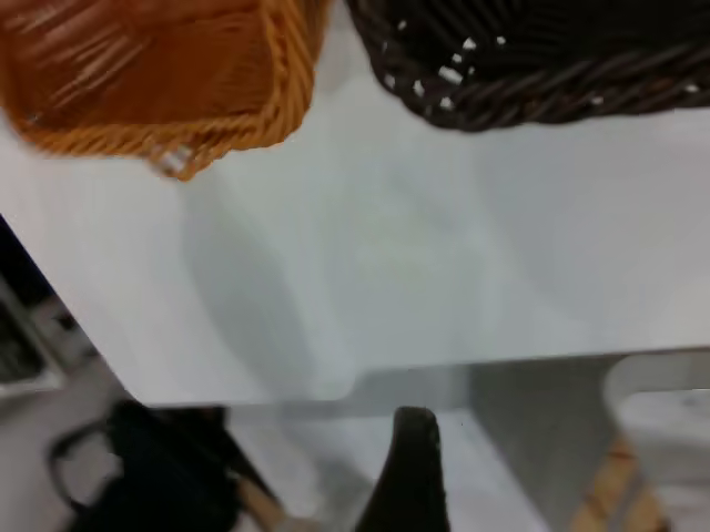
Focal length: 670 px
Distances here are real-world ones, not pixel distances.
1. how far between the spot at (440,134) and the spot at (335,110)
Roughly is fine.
About 3 in
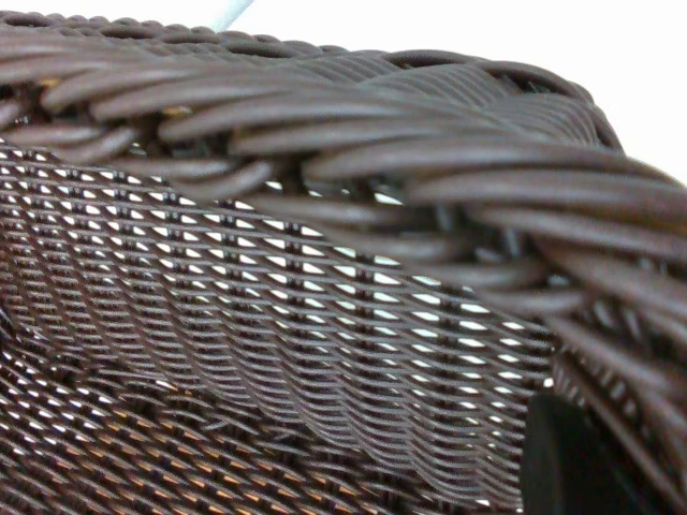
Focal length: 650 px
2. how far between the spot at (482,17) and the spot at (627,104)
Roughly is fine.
About 4 in
